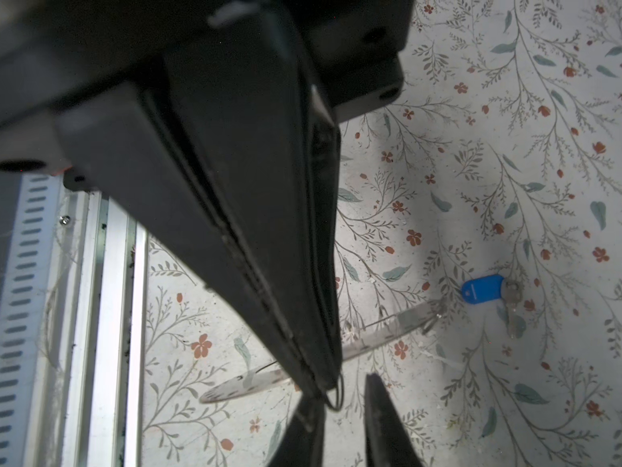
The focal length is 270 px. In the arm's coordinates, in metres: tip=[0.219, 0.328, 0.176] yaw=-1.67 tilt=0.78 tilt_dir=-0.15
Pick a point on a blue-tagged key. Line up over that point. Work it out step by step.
Blue-tagged key: pixel (481, 289)
Where the gripper would land: (332, 351)
Gap right in the picture ~ 0.147 m
Gap up in the picture ~ 0.053 m
Picture right, in the arm's axes = (cos(yaw), sin(yaw)) = (cos(-1.67), sin(-1.67)) = (-0.099, -0.995)
Picture up, in the arm's axes = (-sin(yaw), cos(yaw)) = (0.995, -0.099)
Move = gap right * picture right + gap up * picture up = 0.147 * (-0.099, -0.995) + 0.053 * (0.995, -0.099) = (0.038, -0.152) m
Goal = tip + move = (0.219, 0.328) + (0.038, -0.152) = (0.257, 0.176) m
Length of the move = sqrt(0.038**2 + (-0.152)**2) = 0.157 m
Lined up to begin with (within 0.02 m)? 0.157 >= 0.02, so no
